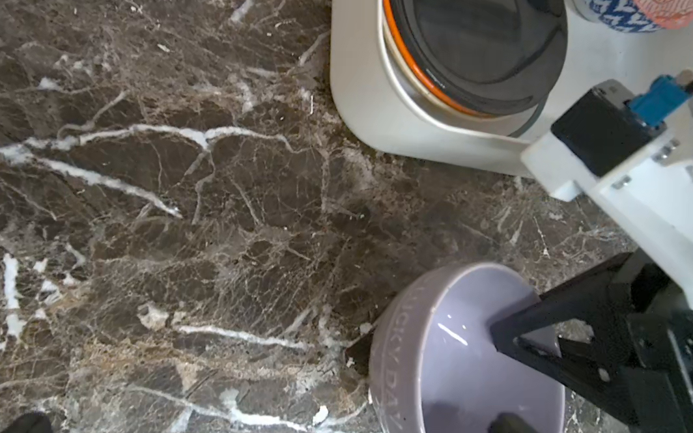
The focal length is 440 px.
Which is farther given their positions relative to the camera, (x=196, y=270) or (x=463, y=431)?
(x=463, y=431)

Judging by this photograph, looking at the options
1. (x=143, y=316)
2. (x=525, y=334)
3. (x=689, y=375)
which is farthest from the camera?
(x=525, y=334)

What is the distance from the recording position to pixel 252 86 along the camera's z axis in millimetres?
278

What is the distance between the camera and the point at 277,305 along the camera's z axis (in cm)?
27.2

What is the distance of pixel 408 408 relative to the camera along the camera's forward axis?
0.23 m

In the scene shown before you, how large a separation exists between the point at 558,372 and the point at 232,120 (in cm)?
22.7

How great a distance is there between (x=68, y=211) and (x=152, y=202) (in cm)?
4.5

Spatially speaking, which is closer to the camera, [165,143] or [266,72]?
[165,143]

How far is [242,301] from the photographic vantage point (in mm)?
261

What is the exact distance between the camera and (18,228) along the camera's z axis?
20.2cm

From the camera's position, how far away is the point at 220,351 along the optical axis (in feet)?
0.82

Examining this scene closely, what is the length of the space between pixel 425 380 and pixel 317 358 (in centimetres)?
7.2

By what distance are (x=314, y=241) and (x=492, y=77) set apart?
0.523 ft

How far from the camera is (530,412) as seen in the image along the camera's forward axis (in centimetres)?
29.9

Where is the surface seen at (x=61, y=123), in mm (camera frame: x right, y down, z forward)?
(-158, -48, 217)

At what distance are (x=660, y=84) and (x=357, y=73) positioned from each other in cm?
13.8

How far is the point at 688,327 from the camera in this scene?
0.21 m

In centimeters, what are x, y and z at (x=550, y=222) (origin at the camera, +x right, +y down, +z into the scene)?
(16.6, 0.3, 40.5)

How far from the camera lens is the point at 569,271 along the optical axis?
0.41 meters

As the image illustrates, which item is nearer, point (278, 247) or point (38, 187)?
point (38, 187)

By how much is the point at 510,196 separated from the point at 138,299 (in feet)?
0.97

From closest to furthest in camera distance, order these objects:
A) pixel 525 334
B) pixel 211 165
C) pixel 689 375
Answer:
pixel 689 375, pixel 211 165, pixel 525 334

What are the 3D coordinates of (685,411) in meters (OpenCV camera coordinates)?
(0.129, 0.070, 0.203)
